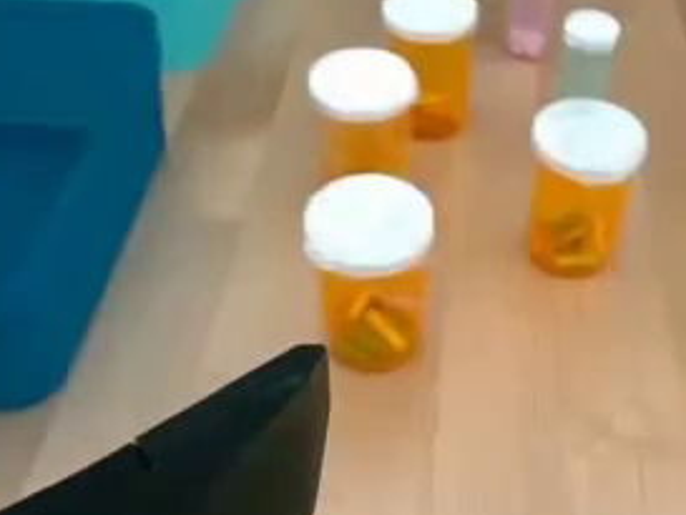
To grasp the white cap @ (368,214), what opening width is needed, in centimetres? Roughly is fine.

It measures about 4 centimetres.

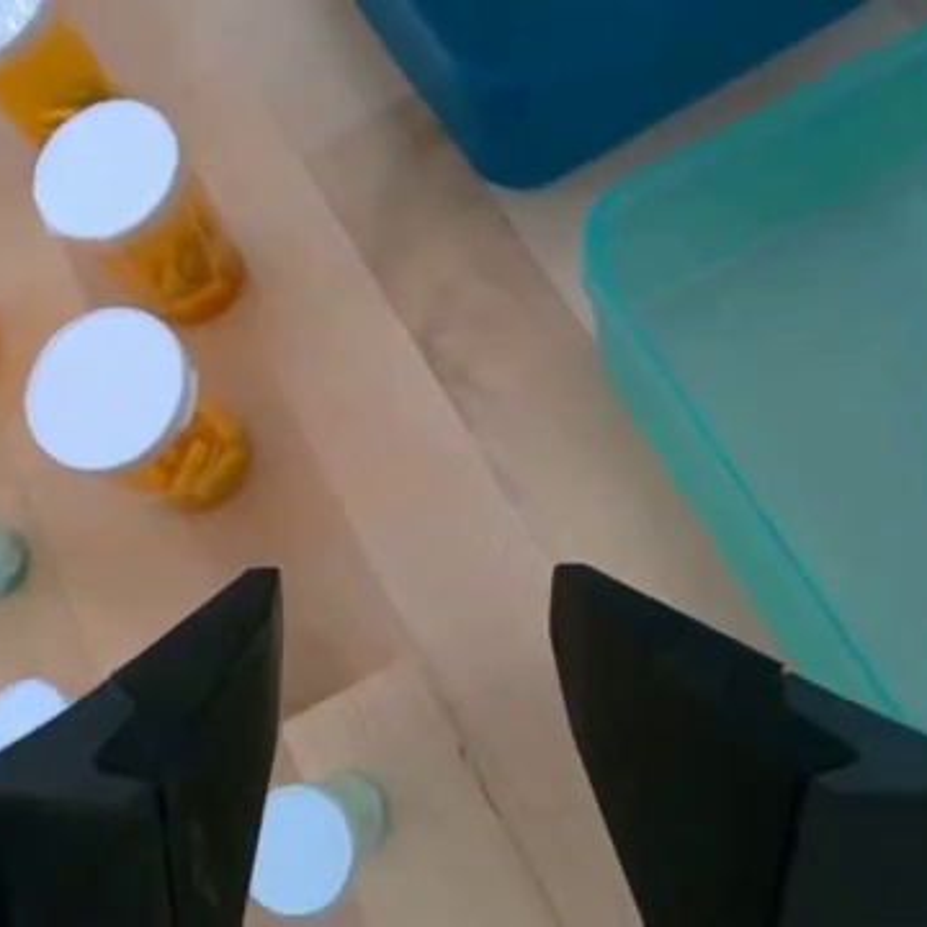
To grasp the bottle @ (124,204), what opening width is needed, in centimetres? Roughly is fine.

It measures about 4 centimetres.

